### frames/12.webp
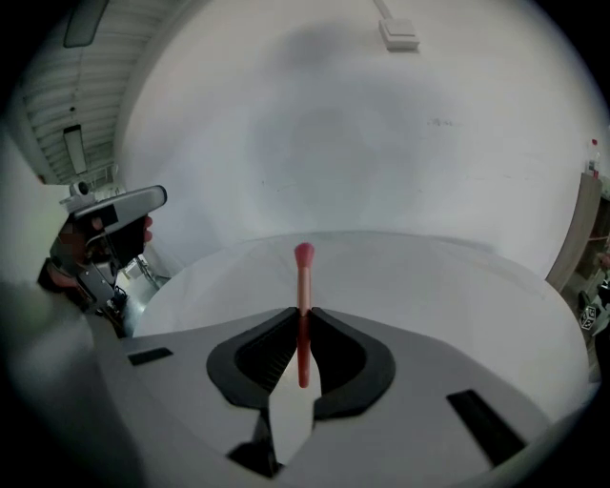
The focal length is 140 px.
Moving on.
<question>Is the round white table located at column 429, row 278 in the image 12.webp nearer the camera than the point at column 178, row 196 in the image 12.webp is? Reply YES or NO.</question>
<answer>YES</answer>
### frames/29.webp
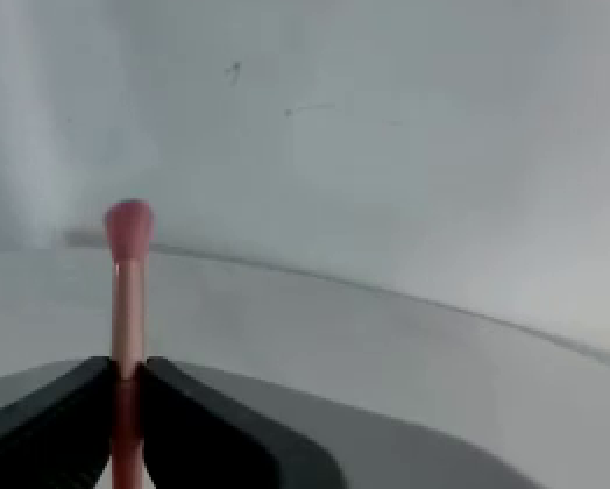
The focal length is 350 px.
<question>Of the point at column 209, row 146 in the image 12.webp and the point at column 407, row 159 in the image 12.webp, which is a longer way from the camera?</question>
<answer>point at column 209, row 146 in the image 12.webp</answer>
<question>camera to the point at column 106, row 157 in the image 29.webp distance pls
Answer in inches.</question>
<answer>15.6</answer>
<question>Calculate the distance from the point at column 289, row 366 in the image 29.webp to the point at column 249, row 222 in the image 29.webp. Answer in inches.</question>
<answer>6.4</answer>
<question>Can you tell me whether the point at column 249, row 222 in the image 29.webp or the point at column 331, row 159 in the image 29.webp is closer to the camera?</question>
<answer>point at column 331, row 159 in the image 29.webp</answer>
